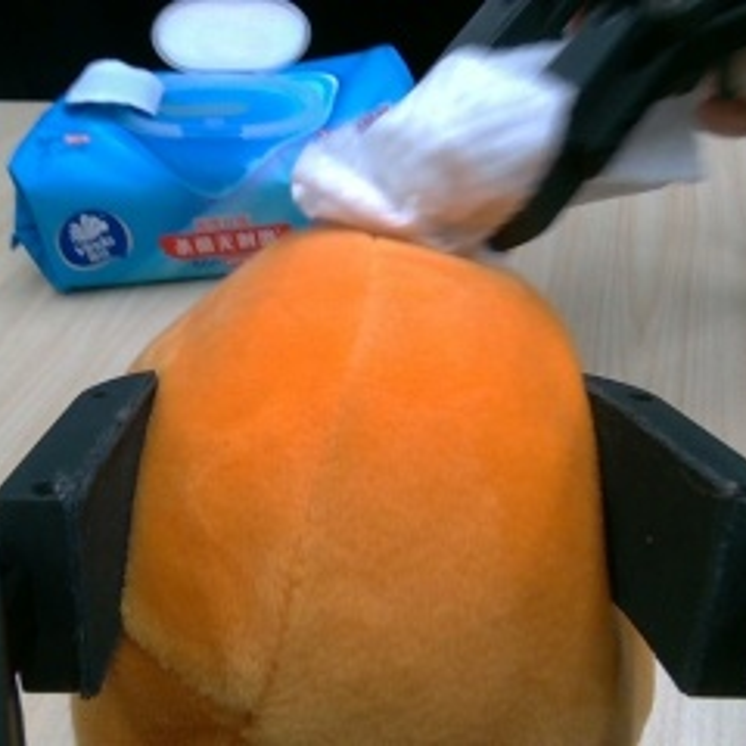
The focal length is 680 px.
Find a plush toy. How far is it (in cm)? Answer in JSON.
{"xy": [368, 604], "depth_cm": 7.1}
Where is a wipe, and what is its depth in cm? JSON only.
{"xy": [424, 175], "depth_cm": 10.9}
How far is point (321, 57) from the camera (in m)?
0.385
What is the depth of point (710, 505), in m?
0.069
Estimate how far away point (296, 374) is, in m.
0.082
